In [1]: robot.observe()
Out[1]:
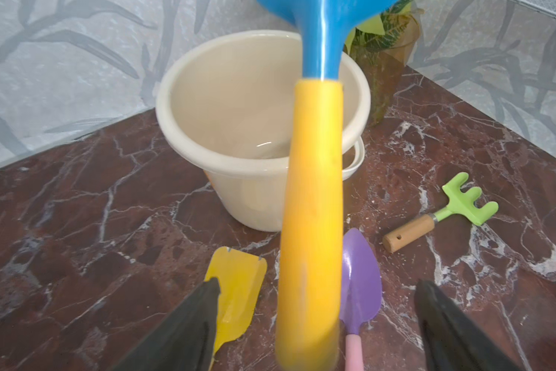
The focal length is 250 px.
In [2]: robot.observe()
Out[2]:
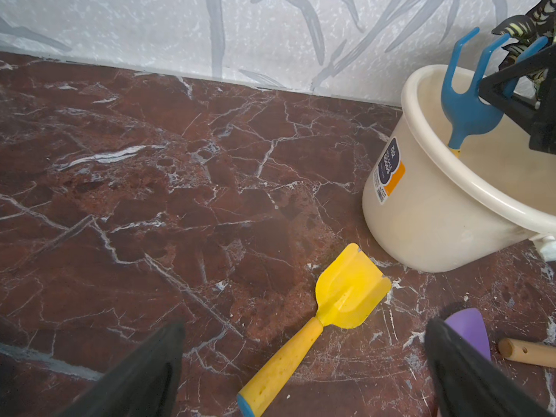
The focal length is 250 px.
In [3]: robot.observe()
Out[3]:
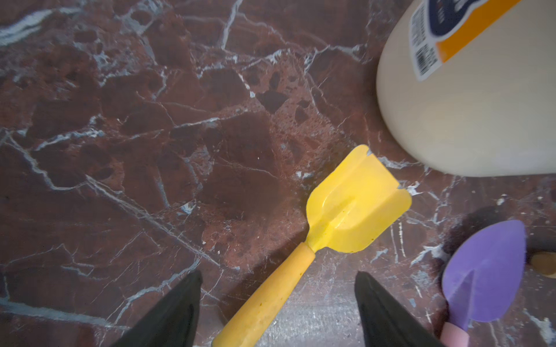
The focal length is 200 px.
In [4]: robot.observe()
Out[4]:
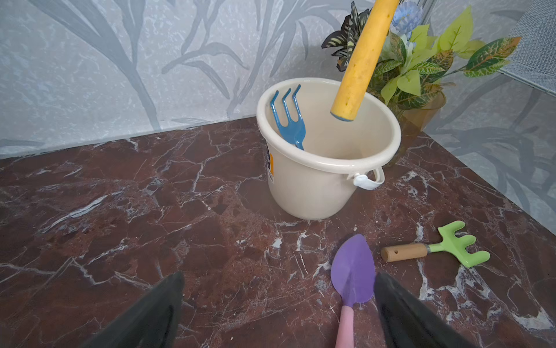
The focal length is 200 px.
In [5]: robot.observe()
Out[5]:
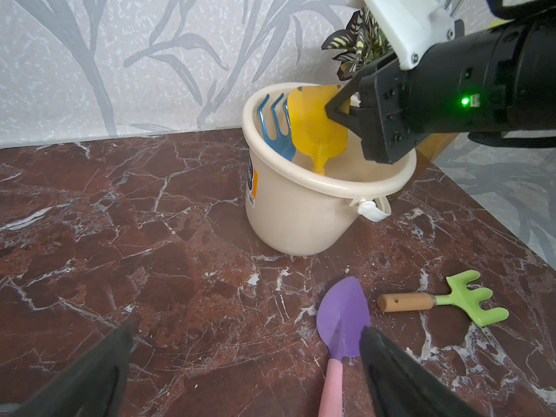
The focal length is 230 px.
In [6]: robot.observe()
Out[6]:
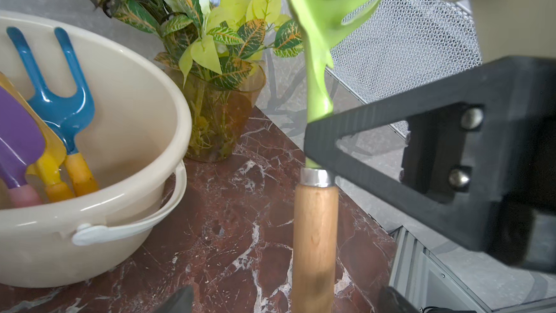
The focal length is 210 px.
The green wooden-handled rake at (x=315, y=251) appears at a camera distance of 10.3 centimetres.
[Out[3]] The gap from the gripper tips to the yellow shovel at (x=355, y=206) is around 12.1 centimetres.
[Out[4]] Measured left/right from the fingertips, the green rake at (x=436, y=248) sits 29.3 centimetres right.
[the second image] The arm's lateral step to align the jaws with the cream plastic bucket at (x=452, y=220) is 14.6 centimetres right.
